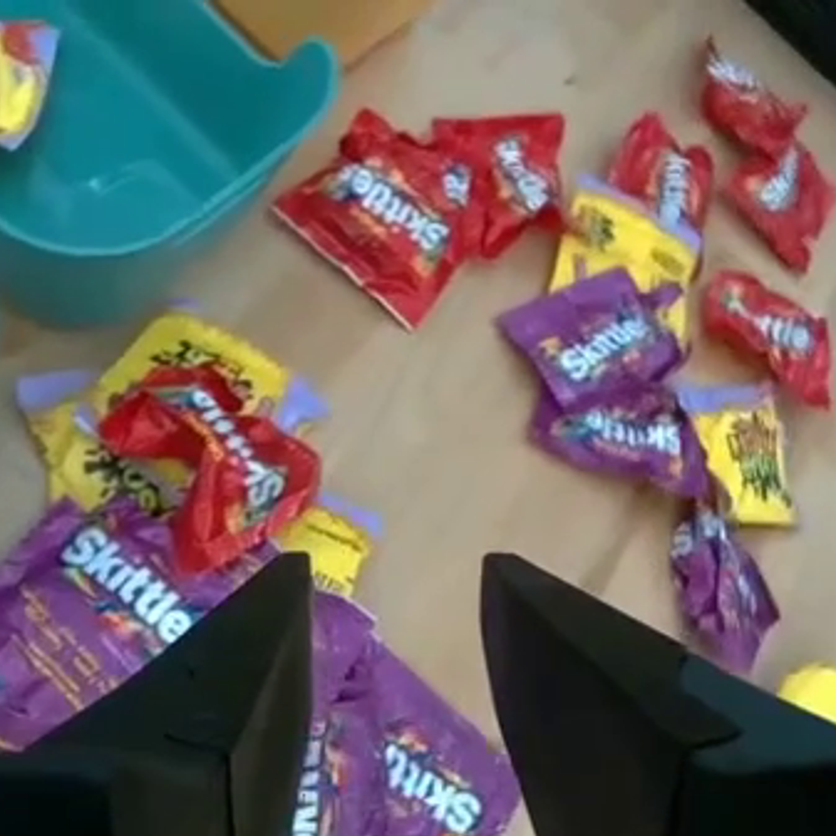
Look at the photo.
How far apart sideways are the gripper tips and the candy seen at (755,318), and in what direction?

21.3 cm right

Do the fingers need to come up or go down in the wrist cam's view to aim at the light teal bin seen at (78,219)?

Up

How far apart are the jaw tips and the purple packet seen at (728,604)?

29.8 cm

In order to align with the red packet seen at (177,420), should the arm translate left or right?

Left

need to line the fingers up with the light teal bin seen at (78,219), which way, left or right?

Left

